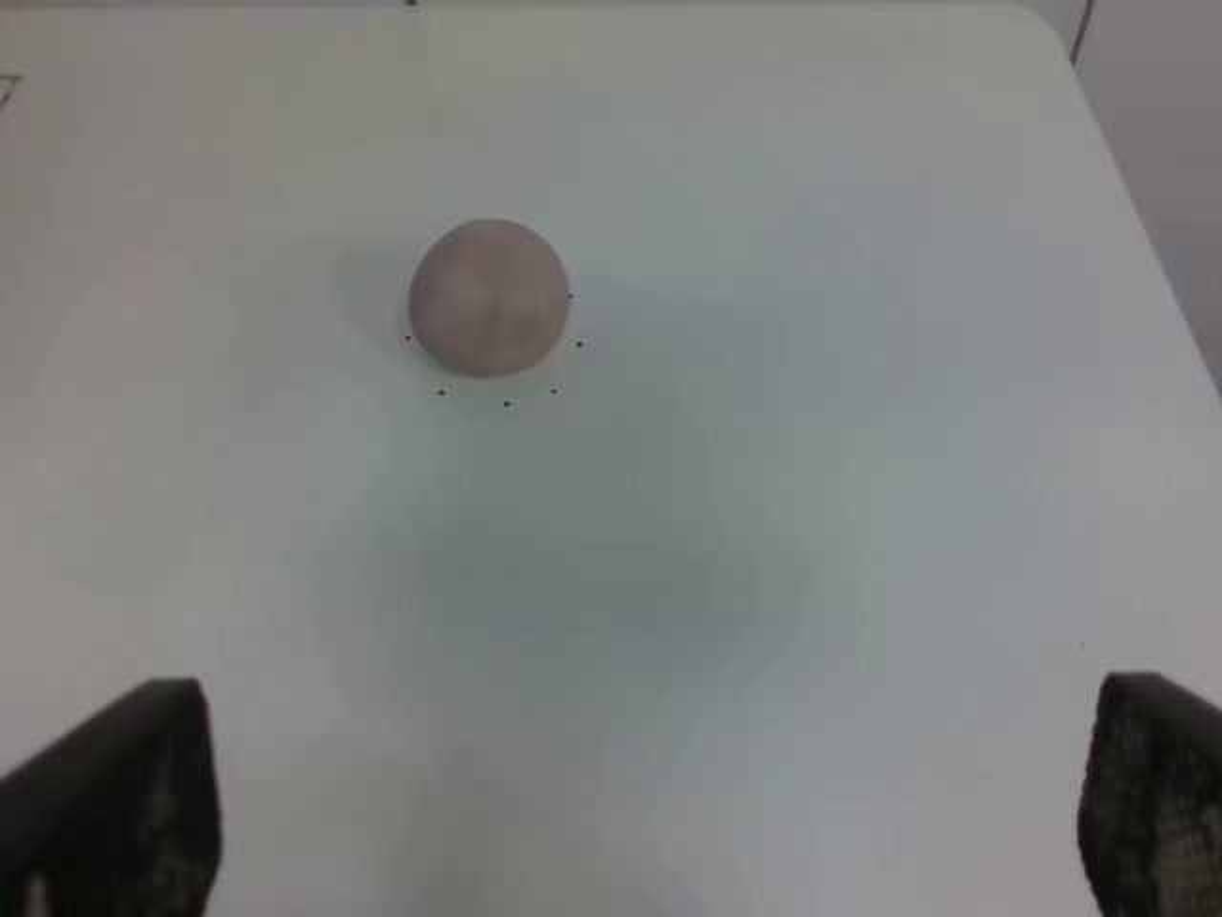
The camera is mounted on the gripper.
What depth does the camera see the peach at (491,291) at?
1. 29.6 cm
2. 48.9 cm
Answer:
2. 48.9 cm
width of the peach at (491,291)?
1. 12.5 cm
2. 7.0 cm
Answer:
2. 7.0 cm
